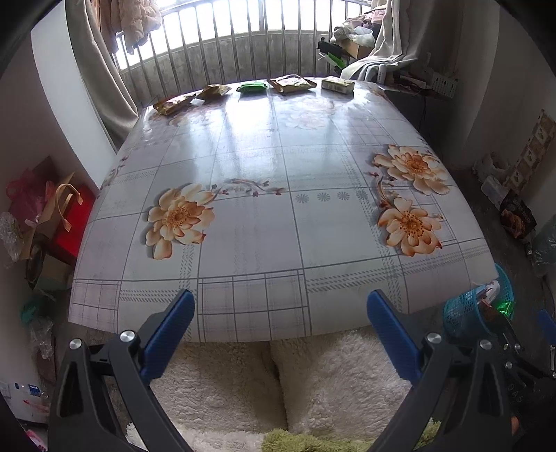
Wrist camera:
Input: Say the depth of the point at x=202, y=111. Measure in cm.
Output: 40.3 centimetres
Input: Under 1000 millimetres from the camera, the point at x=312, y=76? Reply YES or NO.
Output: NO
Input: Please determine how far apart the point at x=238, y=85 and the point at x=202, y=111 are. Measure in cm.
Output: 18.6 centimetres
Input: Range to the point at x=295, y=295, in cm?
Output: 18.1 centimetres
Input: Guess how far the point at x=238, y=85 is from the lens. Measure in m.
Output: 0.495 metres
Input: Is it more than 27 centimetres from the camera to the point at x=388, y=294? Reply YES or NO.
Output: NO
